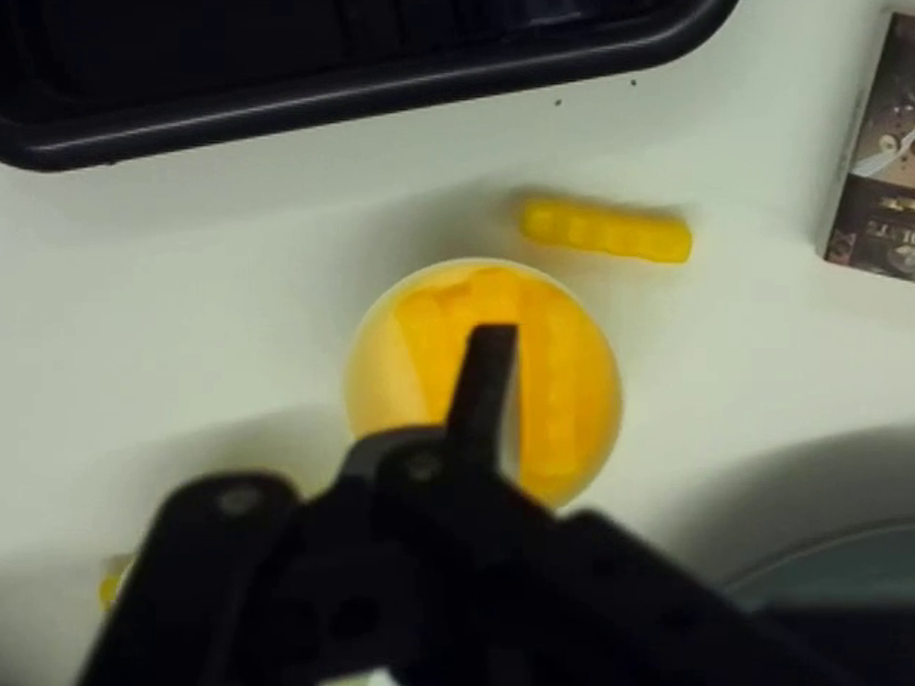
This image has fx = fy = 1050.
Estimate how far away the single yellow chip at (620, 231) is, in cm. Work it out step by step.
Physical span ≈ 5.2 cm
Opposite edges: (520, 216), (692, 243)
Span in pixels = sqrt((692 - 520)^2 + (243 - 216)^2) = 174 px
Distance from the camera = focal length * physical span / span in pixels = 1050 * 5.2 / 174 = 31.4 cm
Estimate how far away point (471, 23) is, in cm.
31.2
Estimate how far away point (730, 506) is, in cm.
34.2
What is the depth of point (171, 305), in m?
0.337
